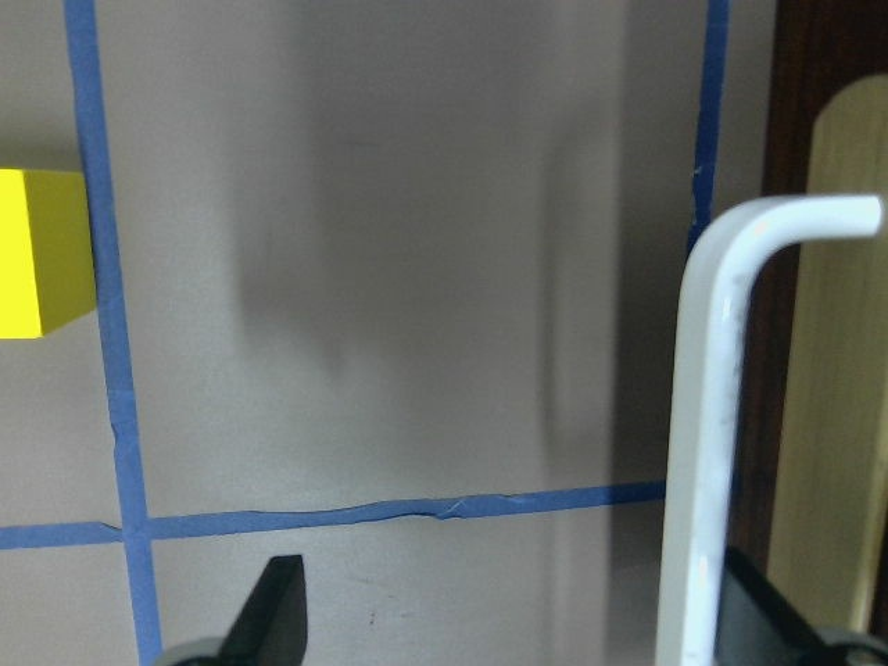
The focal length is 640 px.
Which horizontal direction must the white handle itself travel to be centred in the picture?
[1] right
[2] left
[2] left
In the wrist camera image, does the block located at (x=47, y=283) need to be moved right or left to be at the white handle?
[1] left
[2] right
[2] right
